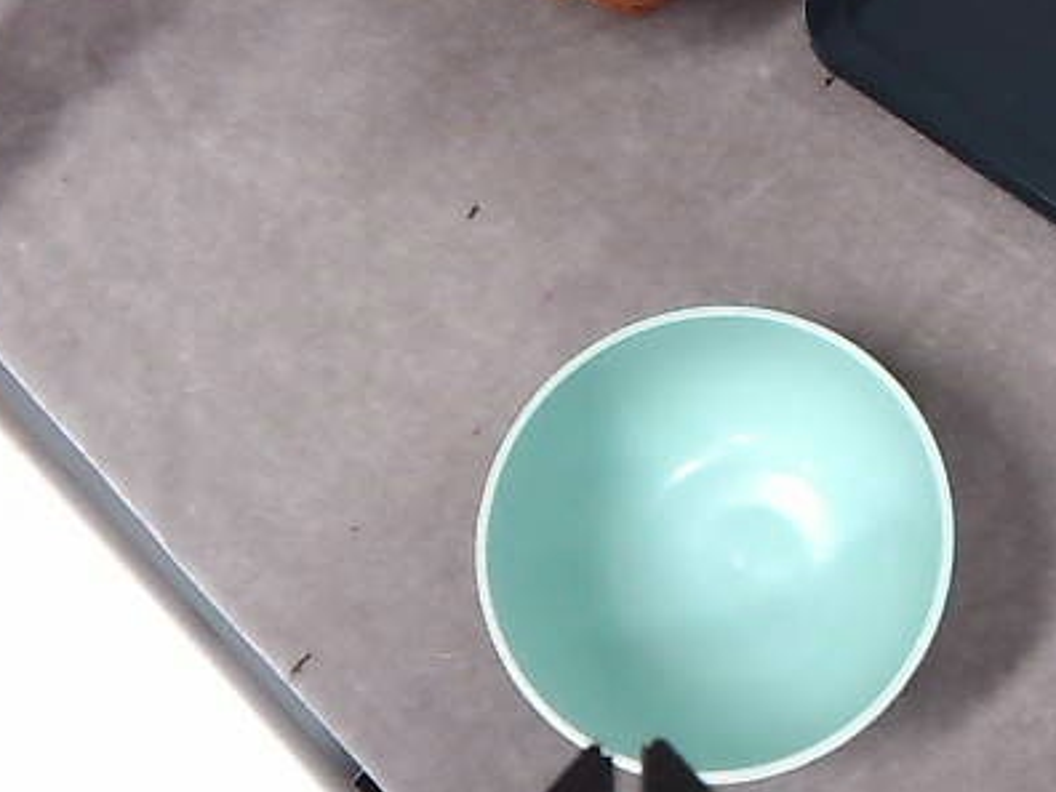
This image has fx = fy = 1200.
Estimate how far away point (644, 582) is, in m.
0.34
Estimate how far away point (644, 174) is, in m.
0.39
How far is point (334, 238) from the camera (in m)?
0.41
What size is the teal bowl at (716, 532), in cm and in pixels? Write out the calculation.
True size: about 11.6 cm
Edges: (478, 544), (953, 544)
Size in pixels = 953 - 478 = 475 px
